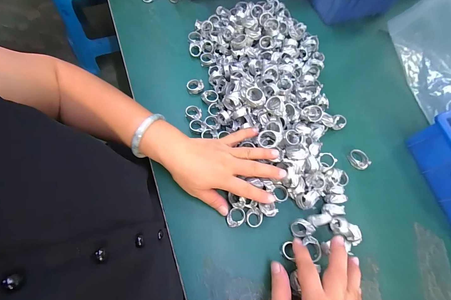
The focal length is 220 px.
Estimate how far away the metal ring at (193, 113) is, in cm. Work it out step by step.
Edge pixels: (185, 112), (202, 112)
True size: about 2.8 cm
Apparent size = 202 - 185 = 17 px
Distance from the camera = focal length * true size / apparent size = 220 * 2.8 / 17 = 36.2 cm
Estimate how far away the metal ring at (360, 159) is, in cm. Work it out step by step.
Edge pixels: (350, 151), (367, 168)
True size: about 3.9 cm
Apparent size = sqrt((367 - 350)^2 + (168 - 151)^2) = 24 px
Distance from the camera = focal length * true size / apparent size = 220 * 3.9 / 24 = 35.8 cm
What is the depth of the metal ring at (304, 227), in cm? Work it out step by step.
Edge pixels: (290, 228), (315, 228)
True size: about 3.6 cm
Apparent size = 315 - 290 = 25 px
Distance from the camera = focal length * true size / apparent size = 220 * 3.6 / 25 = 31.7 cm
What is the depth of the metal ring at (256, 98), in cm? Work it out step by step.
Edge pixels: (255, 86), (255, 107)
True size: about 3.1 cm
Apparent size = 107 - 86 = 21 px
Distance from the camera = focal length * true size / apparent size = 220 * 3.1 / 21 = 32.5 cm
